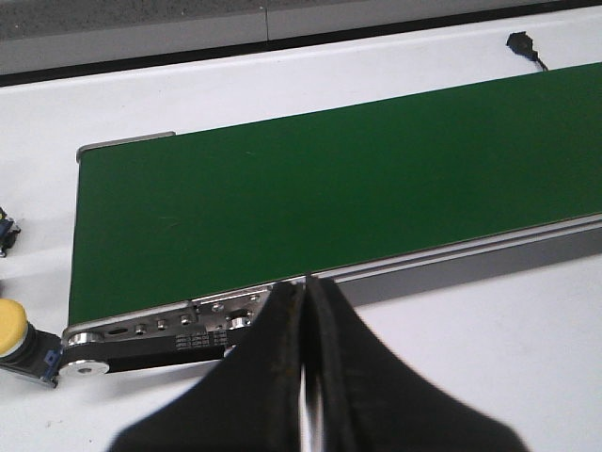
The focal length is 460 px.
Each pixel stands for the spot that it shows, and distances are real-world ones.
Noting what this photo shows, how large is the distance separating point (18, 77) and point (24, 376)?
0.358 meters

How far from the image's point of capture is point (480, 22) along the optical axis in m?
0.581

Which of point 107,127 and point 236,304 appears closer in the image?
point 236,304

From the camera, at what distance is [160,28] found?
0.508 m

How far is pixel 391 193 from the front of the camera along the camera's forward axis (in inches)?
13.58

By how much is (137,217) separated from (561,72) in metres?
0.383

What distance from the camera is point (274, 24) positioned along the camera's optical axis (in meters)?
0.533

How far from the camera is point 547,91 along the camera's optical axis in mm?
405

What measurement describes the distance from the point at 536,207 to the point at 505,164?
1.68 inches

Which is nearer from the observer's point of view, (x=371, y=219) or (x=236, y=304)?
(x=236, y=304)

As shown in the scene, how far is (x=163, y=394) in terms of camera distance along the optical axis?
1.088 feet

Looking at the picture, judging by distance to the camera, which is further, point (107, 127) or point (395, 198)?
point (107, 127)

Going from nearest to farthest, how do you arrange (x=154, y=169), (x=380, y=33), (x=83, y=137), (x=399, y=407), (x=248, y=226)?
(x=399, y=407), (x=248, y=226), (x=154, y=169), (x=83, y=137), (x=380, y=33)

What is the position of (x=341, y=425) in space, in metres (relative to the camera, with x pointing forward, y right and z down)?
(0.063, 0.005, 0.030)

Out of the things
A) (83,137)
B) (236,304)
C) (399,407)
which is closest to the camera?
(399,407)

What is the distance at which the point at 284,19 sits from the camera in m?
0.529

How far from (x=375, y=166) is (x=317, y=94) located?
179 millimetres

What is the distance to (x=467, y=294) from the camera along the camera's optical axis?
37.3 centimetres

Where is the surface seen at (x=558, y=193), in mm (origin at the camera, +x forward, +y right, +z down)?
(342, 189, -9)

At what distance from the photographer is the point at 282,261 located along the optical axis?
31.4cm

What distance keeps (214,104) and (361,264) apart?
275 millimetres

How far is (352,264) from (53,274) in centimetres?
25.2

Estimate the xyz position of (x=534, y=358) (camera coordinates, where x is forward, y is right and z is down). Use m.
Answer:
(0.343, 0.171, 0.113)
